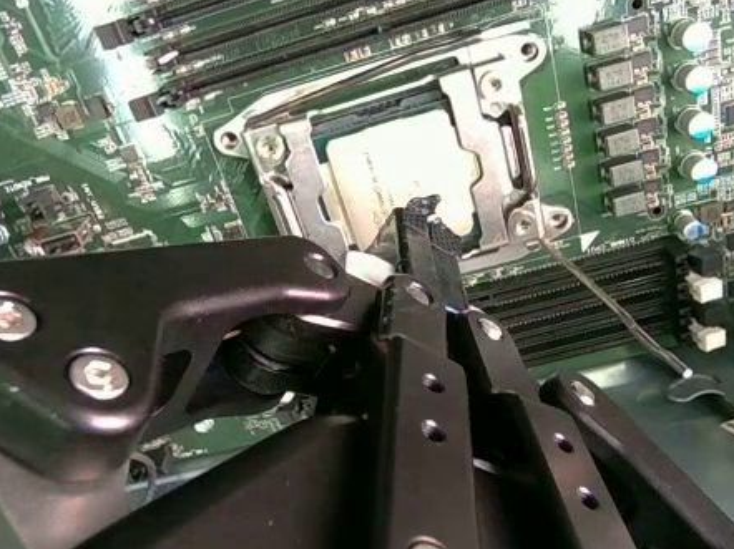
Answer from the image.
> Distance of pixel (729,539) from the lens? Answer in a sentence.
Along the camera's viewing axis, pixel (729,539) is 9.5 centimeters out.
> What's the depth to the silver cpu cover near (504,140)? Answer in a sentence.
Relative to the camera, the silver cpu cover near (504,140) sits at a depth of 19.9 centimeters.
> distance from camera to pixel (7,329)? Answer in a sentence.
The distance from the camera to pixel (7,329) is 7.2 centimeters.
> How far apart are pixel (92,541) and the silver cpu cover near (504,140) in real space, point to point? Answer in a sentence.
The 3D distance between pixel (92,541) and the silver cpu cover near (504,140) comes to 16.6 centimeters.
> Which of these two is further from the camera: pixel (366,392), pixel (35,422)? Answer in a sentence.
In terms of distance to the camera, between pixel (366,392) and pixel (35,422) the larger belongs to pixel (366,392).
> Quick one: depth of pixel (339,218)? Answer in a sentence.
The z-distance from the camera to pixel (339,218) is 21.0 centimeters.
> What is the direct line distance between pixel (7,329) and pixel (366,392)? Answer in a sentence.
Pixel (366,392) lies at a distance from pixel (7,329) of about 5.0 centimeters.
> Camera-to-pixel (92,541) range? Answer in a sentence.
The range from the camera to pixel (92,541) is 6.1 centimeters.
